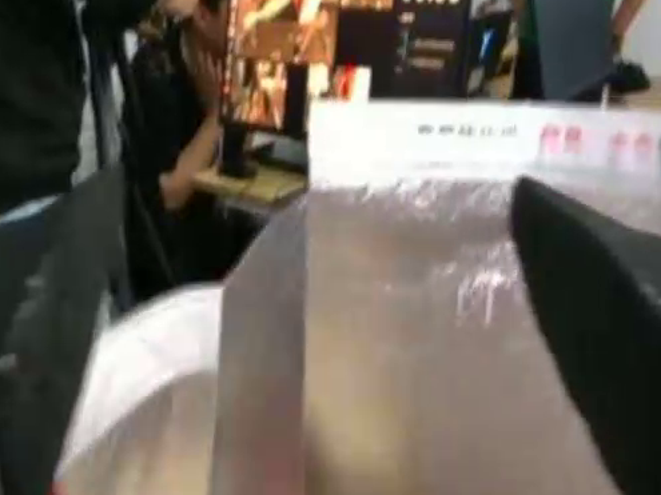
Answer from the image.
Is the camera more than 200 centimeters away from the spot at <44, 174>?

nope

Can you tell how far the spot at <8, 23> is from the camera? Round it.

94 centimeters

Depth to the spot at <66, 32>, please. Round it.

102 centimeters

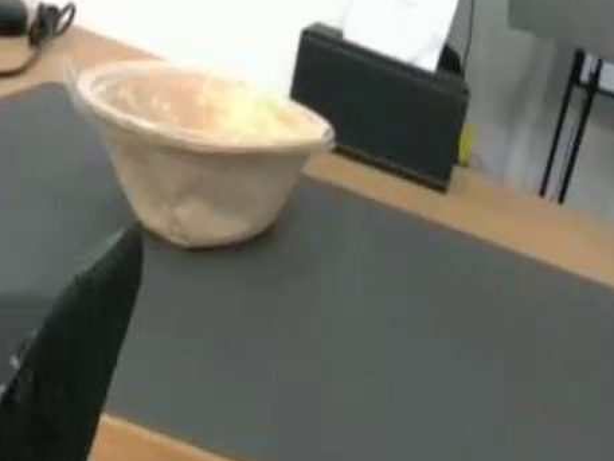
Is the camera more than 70 centimeters away from the spot at <285, 274>?

nope

Can you tell how far the spot at <598, 195> is from the camera? Round it.

308 centimeters

Depth to the spot at <485, 108>, please. Round it.

322 centimeters

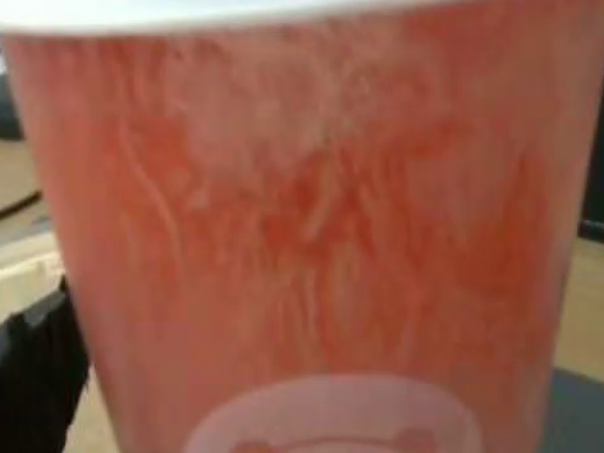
Is the camera more than 25 centimeters away from the spot at <596, 239>?

yep

Can you tell how far the spot at <1, 279> is from the camera? Round it.

25 centimeters

Depth to the spot at <589, 367>, please. Round it.

29 centimeters

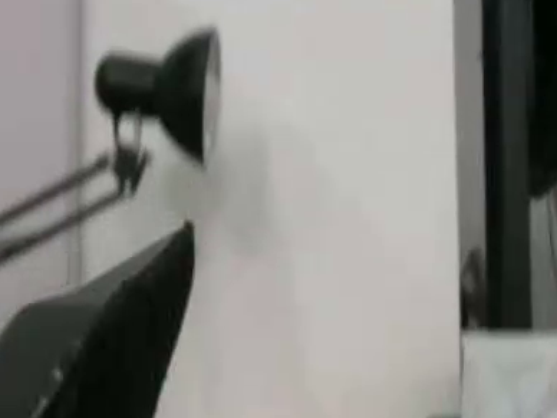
Is the camera more than 130 centimeters away from the spot at <226, 224>?

nope

Can you tell how far the spot at <210, 217> is from the camera? Round it.

99 centimeters

Depth to the spot at <513, 262>, please. Round it.

99 centimeters

